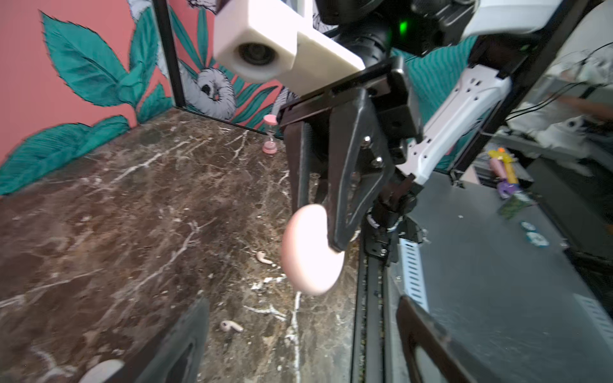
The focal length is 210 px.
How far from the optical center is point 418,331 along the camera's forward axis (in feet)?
0.242

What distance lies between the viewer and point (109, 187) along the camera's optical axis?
48.1 centimetres

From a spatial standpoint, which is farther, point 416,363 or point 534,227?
point 534,227

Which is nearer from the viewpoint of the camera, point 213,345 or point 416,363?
point 416,363

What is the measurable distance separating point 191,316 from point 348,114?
0.391ft

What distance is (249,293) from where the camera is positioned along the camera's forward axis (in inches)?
14.45

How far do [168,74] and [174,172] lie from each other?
435 mm

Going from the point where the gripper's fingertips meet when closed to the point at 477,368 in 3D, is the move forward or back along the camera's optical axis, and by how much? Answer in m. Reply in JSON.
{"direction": "back", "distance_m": 0.035}

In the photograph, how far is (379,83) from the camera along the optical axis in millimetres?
132

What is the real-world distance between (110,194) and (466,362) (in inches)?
24.23

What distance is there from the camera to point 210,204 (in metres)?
0.490

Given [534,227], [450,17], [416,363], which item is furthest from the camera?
[534,227]

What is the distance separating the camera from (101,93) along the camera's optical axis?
1.915 ft

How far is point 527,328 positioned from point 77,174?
97.0 centimetres

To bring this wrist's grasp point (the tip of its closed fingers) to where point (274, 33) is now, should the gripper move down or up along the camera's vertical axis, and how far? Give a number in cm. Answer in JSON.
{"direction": "up", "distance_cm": 11.4}

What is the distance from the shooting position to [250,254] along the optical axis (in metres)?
0.418

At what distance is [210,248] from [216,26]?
0.387 m

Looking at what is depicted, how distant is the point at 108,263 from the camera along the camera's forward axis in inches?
14.47

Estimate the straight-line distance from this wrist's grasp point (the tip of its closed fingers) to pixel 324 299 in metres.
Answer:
0.319

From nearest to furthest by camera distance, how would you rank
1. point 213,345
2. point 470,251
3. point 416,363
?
point 416,363
point 213,345
point 470,251

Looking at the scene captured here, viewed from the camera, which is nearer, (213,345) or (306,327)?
(213,345)

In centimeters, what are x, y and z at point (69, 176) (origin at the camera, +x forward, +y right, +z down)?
(48.6, -52.3, -1.6)

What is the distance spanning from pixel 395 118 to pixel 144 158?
635mm

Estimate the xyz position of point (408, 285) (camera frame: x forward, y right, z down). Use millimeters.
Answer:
(418, 211, 184)

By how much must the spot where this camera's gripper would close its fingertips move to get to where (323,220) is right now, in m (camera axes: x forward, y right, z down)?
(0.031, 0.014, -0.032)

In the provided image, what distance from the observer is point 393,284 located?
0.415 meters

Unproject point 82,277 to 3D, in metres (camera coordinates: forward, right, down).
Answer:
(0.347, -0.352, 0.141)
